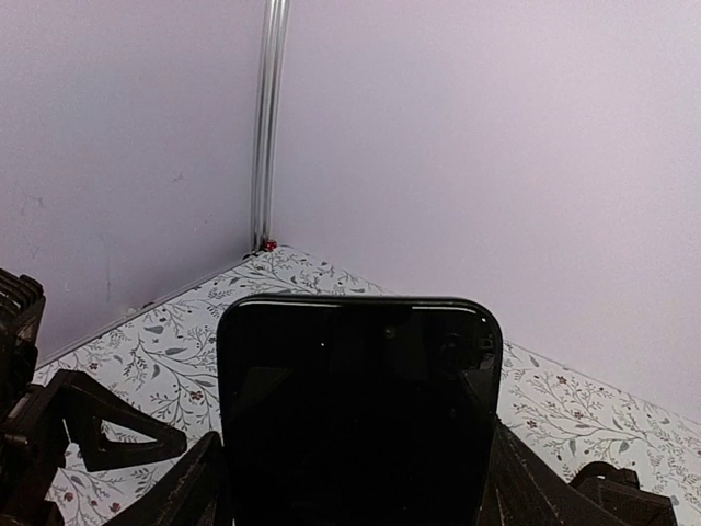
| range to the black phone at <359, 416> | 3.3 inches |
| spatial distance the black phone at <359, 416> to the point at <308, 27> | 27.2 inches |
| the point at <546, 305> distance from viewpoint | 21.1 inches |
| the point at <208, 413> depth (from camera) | 15.6 inches |
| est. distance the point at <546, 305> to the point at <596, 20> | 17.1 inches |
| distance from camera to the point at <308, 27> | 23.2 inches |
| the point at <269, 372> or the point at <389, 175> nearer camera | the point at <269, 372> |
